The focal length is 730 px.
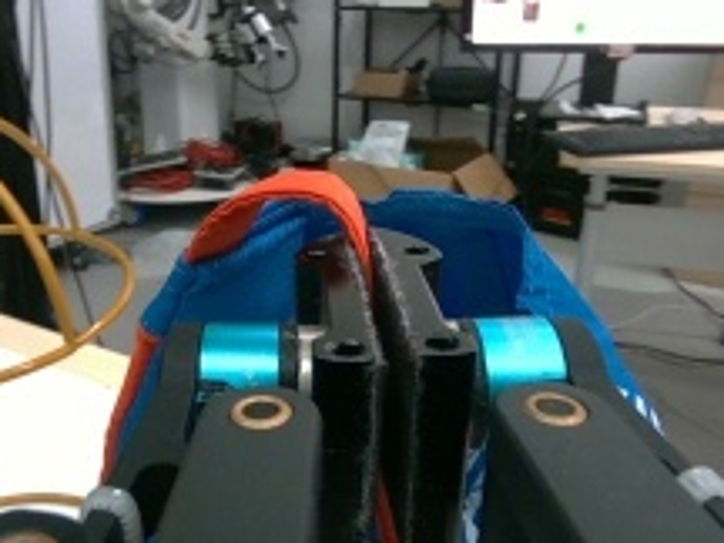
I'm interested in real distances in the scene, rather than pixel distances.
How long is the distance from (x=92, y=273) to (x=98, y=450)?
6.777 ft

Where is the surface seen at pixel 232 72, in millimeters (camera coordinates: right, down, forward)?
(-644, -988, 3555)

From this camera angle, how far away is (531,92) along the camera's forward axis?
3.08m

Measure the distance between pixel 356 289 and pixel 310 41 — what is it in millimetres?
3483

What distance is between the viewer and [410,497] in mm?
90

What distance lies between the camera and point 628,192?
233.7 centimetres

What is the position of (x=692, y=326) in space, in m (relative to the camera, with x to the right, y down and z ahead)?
(0.951, 0.161, 2.230)

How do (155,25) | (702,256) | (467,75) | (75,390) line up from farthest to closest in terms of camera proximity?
(467,75) > (155,25) > (702,256) > (75,390)

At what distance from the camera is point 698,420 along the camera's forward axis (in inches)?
69.69

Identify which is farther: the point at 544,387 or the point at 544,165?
the point at 544,165

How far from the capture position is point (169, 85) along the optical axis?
2.96 metres

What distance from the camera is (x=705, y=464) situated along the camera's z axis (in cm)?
161.8

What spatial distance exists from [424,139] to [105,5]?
1.31m

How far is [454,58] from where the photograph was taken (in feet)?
10.76

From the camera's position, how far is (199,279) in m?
0.14

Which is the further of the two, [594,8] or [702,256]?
[702,256]

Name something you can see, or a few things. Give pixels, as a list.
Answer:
- cap (511,259)

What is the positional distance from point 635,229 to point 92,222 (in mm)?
1766
